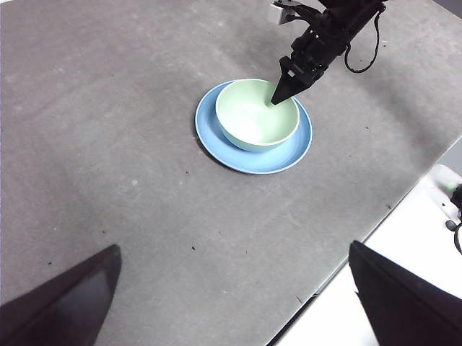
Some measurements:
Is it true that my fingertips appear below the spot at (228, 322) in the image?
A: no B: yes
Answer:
A: no
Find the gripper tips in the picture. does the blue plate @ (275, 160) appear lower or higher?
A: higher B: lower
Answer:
A: higher
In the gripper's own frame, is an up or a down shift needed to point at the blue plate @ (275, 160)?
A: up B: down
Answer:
B: down
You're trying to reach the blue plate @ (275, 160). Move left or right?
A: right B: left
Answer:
A: right
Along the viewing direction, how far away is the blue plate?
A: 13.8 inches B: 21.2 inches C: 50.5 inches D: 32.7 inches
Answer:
B: 21.2 inches
